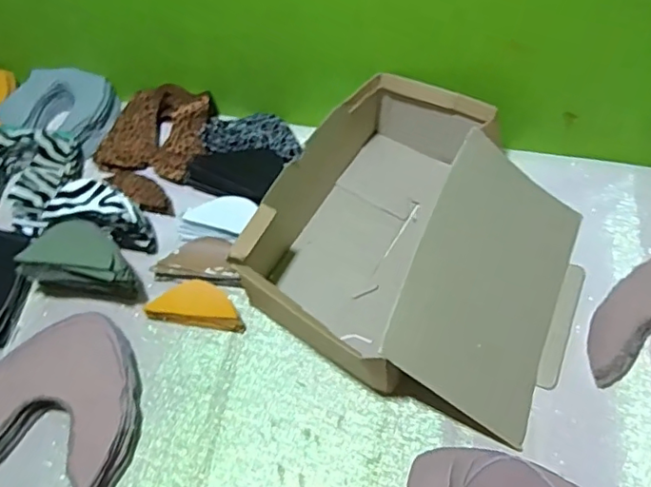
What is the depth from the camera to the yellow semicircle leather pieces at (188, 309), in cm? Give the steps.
Edge pixels: (143, 308), (243, 323)
True size across the view ≈ 11.8 cm
Size in the image = √((243 - 143)² + (323 - 308)²) = 101 px
Focal length ≈ 580 px
Depth = focal length · true size / size in the image = 580 · 11.8 / 101 = 67.8 cm
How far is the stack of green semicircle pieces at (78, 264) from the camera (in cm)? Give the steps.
Edge pixels: (14, 259), (139, 280)
True size across the view ≈ 14.8 cm
Size in the image = √((139 - 14)² + (280 - 259)²) = 127 px
Depth = focal length · true size / size in the image = 580 · 14.8 / 127 = 67.6 cm
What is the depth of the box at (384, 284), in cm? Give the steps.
Edge pixels: (262, 198), (555, 384)
True size across the view ≈ 40.2 cm
Size in the image = √((555 - 262)² + (384 - 198)²) = 347 px
Depth = focal length · true size / size in the image = 580 · 40.2 / 347 = 67.2 cm
